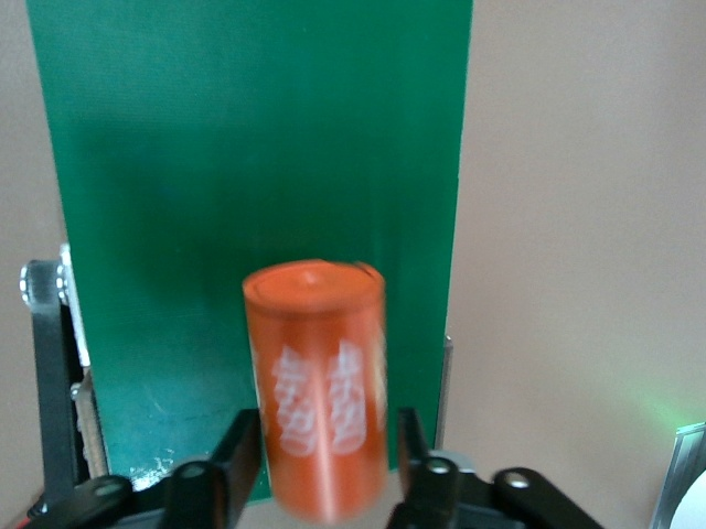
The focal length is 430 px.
Prompt: how far away is point (432, 247) from the camera in this shot
In cm, please. Round it.
Response: 19 cm

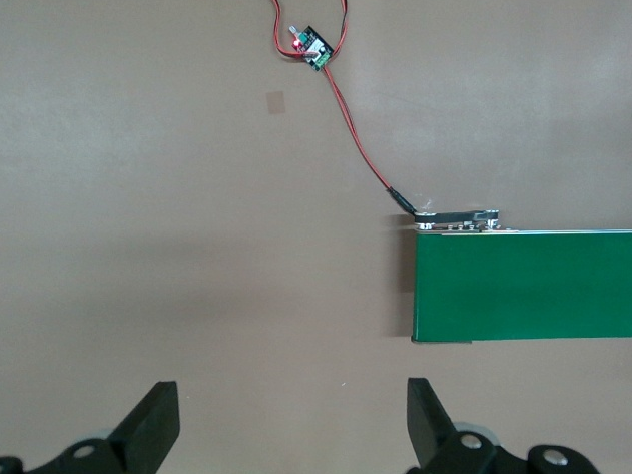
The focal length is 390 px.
Prompt: how far away is point (528, 354) from the camera in this shot
In cm, please. Round it.
Response: 61 cm

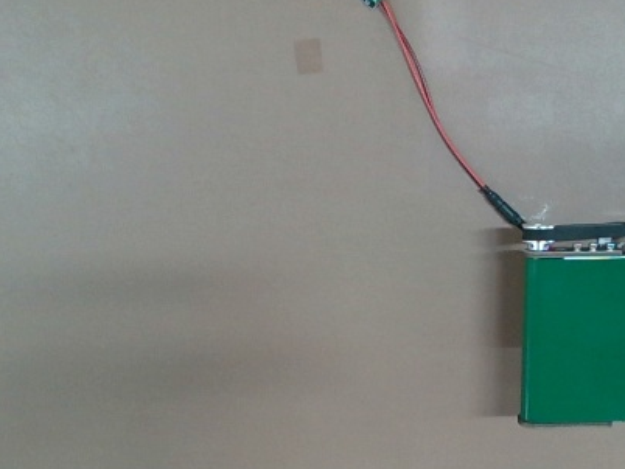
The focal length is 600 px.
Prompt: how far away is point (24, 420) from the camera in this shot
In cm, please. Round it.
Response: 63 cm

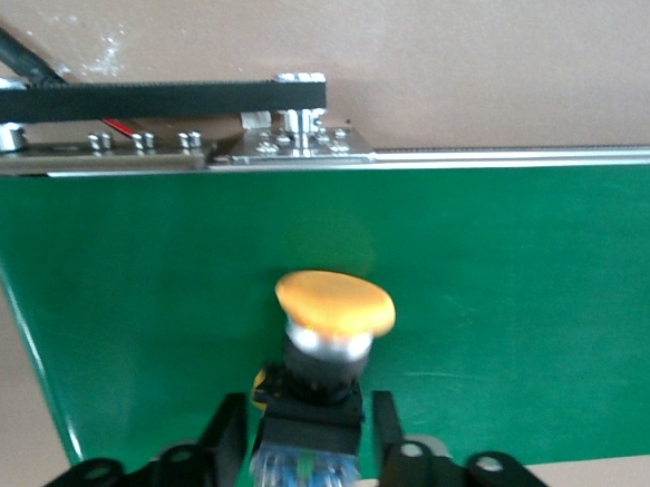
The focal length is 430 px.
Prompt: how far away is point (156, 215) from the camera in this shot
In cm, please. Round it.
Response: 14 cm

